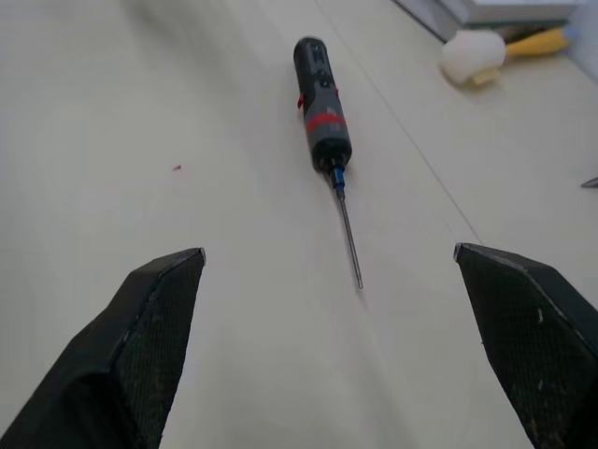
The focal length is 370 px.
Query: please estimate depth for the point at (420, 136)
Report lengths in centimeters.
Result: about 37.2 centimeters
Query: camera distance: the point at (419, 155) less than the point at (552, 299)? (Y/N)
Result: N
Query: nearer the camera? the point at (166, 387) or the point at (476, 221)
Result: the point at (166, 387)
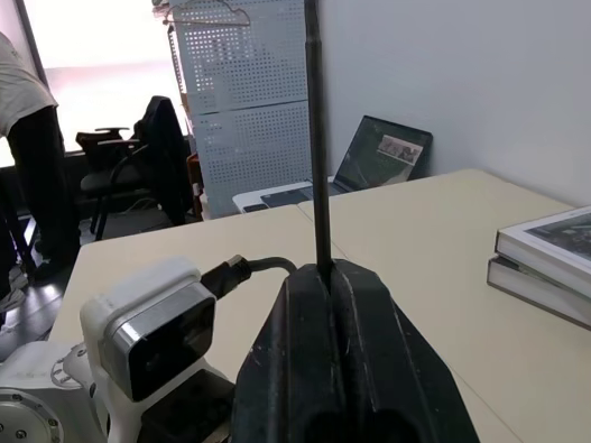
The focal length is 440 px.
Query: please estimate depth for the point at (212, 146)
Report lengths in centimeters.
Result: about 153.1 centimeters
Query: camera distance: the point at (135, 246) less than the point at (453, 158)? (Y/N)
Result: Y
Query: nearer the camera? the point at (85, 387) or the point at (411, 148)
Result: the point at (85, 387)
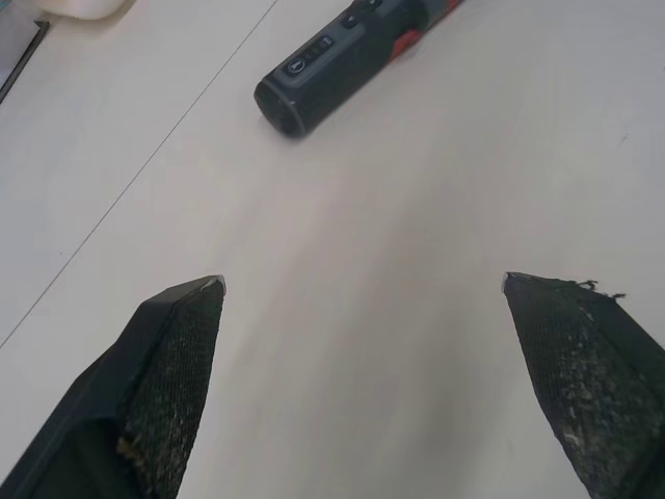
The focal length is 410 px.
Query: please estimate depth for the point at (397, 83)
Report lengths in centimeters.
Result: about 22.8 centimeters
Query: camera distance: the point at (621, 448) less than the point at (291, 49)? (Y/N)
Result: Y
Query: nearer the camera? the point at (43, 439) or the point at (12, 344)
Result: the point at (43, 439)
